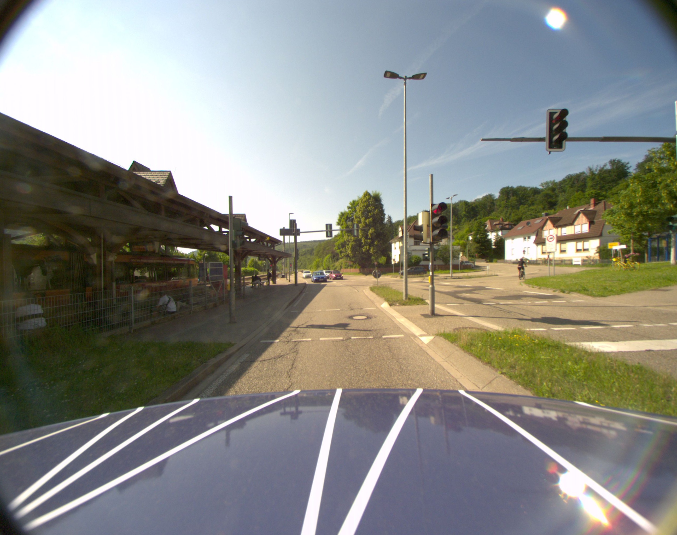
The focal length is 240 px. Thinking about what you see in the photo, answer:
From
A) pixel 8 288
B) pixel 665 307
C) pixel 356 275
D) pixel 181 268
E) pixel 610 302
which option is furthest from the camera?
pixel 356 275

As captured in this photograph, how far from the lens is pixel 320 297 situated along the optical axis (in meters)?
14.2

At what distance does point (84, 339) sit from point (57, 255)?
1265 cm

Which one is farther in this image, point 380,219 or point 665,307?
point 380,219

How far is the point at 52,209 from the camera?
436cm

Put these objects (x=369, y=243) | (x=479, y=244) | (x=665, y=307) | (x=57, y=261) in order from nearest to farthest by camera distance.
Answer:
(x=665, y=307) < (x=57, y=261) < (x=369, y=243) < (x=479, y=244)

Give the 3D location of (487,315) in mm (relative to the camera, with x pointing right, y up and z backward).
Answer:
(5043, -1532, -8120)

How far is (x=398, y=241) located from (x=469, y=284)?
35325 millimetres

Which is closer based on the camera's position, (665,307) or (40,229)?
(40,229)

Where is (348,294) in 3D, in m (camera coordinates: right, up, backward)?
(0.58, -1.65, -16.31)

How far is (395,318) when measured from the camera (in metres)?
8.02

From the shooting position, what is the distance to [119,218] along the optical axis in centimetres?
574

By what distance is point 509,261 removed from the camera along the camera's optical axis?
191ft

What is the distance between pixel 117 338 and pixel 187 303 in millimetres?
2795

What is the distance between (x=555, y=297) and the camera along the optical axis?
37.4 feet

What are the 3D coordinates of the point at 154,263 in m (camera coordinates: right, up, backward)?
(-15.15, 0.51, -19.43)

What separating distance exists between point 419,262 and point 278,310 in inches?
1490

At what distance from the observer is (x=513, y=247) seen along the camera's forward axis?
2244 inches

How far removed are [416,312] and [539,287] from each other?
10.7 m

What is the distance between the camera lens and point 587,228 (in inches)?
1626

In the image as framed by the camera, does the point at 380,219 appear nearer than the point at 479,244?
Yes

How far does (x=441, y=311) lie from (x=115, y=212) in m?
10.1

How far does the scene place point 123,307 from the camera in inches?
234
